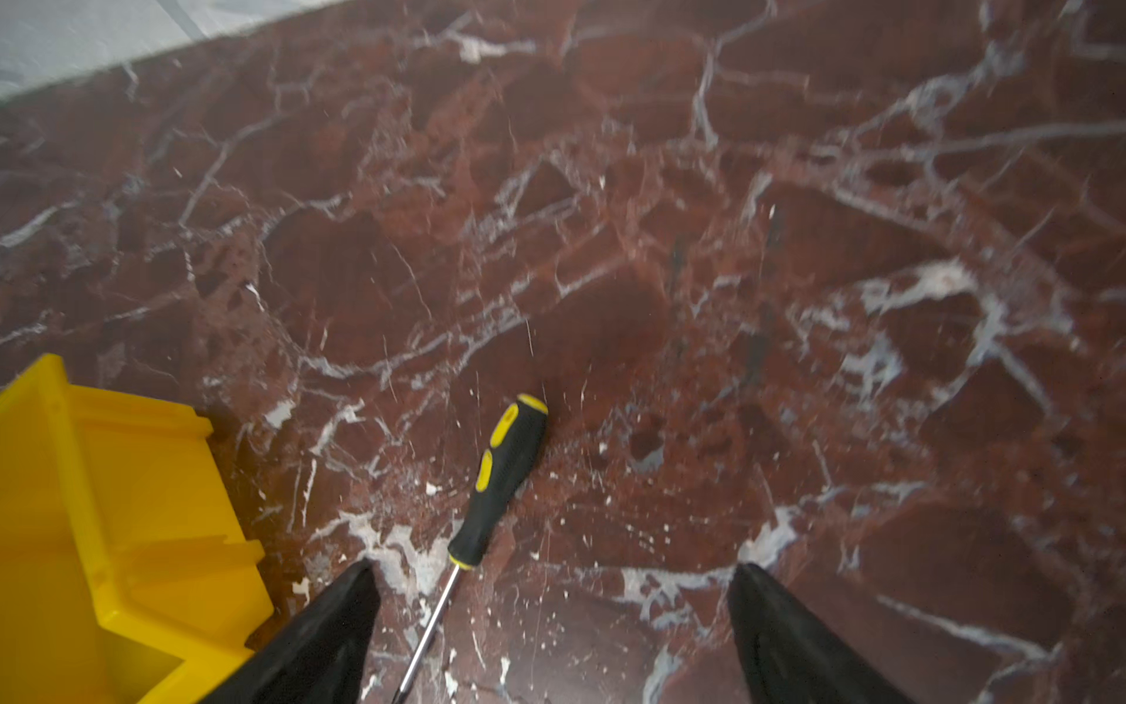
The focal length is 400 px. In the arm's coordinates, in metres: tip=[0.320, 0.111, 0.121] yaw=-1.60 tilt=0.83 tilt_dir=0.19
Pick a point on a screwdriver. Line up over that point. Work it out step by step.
Screwdriver: pixel (510, 456)
Spot straight below the gripper: (596, 539)
Error right in the image ≈ -0.038 m
Error up in the image ≈ 0.037 m
Image right, in the arm's axes = (cos(yaw), sin(yaw)) = (cos(-1.60), sin(-1.60)) = (-0.029, -1.000)
Image up, in the arm's axes = (-sin(yaw), cos(yaw)) = (1.000, -0.029)
Move = error right * image right + error up * image up = -0.038 * (-0.029, -1.000) + 0.037 * (1.000, -0.029) = (0.038, 0.037) m
New position = tip + move = (0.320, 0.111) + (0.038, 0.037) = (0.358, 0.148) m
Distance to move = sqrt(0.038^2 + 0.037^2) = 0.053 m
Lined up to begin with (within 0.02 m)? 0.053 >= 0.02, so no
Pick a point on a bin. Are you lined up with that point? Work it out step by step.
Bin: pixel (135, 599)
Spot straight below the gripper: (596, 539)
Error right in the image ≈ -0.180 m
Error up in the image ≈ -0.018 m
Image right, in the arm's axes = (cos(yaw), sin(yaw)) = (cos(-1.60), sin(-1.60)) = (-0.029, -1.000)
Image up, in the arm's axes = (-sin(yaw), cos(yaw)) = (1.000, -0.029)
Move = error right * image right + error up * image up = -0.180 * (-0.029, -1.000) + (-0.018) * (1.000, -0.029) = (-0.013, 0.181) m
New position = tip + move = (0.320, 0.111) + (-0.013, 0.181) = (0.307, 0.292) m
Distance to move = sqrt((-0.013)^2 + 0.181^2) = 0.181 m
Lined up (within 0.02 m)? 0.181 >= 0.02, so no
